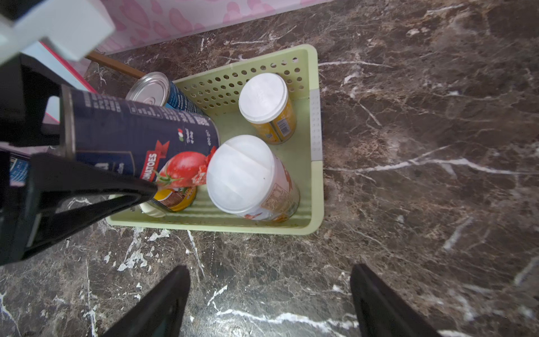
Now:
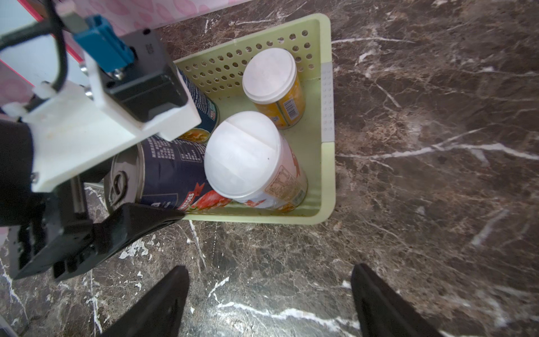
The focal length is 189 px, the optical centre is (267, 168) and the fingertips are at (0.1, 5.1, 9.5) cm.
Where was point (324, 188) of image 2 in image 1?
[313, 202]
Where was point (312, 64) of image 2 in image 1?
[302, 85]
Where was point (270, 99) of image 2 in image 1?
[265, 120]
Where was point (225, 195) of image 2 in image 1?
[225, 210]
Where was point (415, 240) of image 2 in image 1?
[396, 246]
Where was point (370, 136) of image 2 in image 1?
[355, 151]
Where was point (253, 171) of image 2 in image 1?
[251, 189]
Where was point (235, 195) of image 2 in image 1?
[235, 211]
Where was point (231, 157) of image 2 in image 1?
[231, 176]
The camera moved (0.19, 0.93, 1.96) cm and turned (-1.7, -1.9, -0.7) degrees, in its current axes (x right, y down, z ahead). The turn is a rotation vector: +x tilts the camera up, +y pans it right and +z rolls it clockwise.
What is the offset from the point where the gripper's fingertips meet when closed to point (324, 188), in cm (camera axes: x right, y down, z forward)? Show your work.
Match in image 1: (313, 202)
Lens distortion: small
Corrected for the turn = (313, 202) rotated by (1.7, 1.9, 0.7) degrees = (319, 197)
Shift in y = 197 - 188 = 9 px, too small to triangulate
Depth ≈ 15.2 cm
Right of the camera = (x - centre x) × depth / focal length = (324 - 267) × 15.2 / 189 = 4.6 cm
Down from the camera = (y - centre y) × depth / focal length = (188 - 168) × 15.2 / 189 = 1.6 cm
Offset = (right, down, depth) - fingertips = (4.6, 1.6, 15.2) - (0.1, 5.1, 9.5) = (4.5, -3.5, 5.7) cm
Between the fingers? no
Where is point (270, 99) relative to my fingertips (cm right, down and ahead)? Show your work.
Match in image 1: (265, 120)
Lens distortion: small, but non-square pixels can throw off triangulation
Depth ≈ 21.4 cm
Right of the camera ≈ 0.4 cm
Down from the camera ≈ -7.3 cm
Offset = (right, down, depth) - fingertips = (0.4, -7.3, 21.4) - (0.1, 5.1, 9.5) = (0.3, -12.4, 11.9) cm
Between the fingers? no
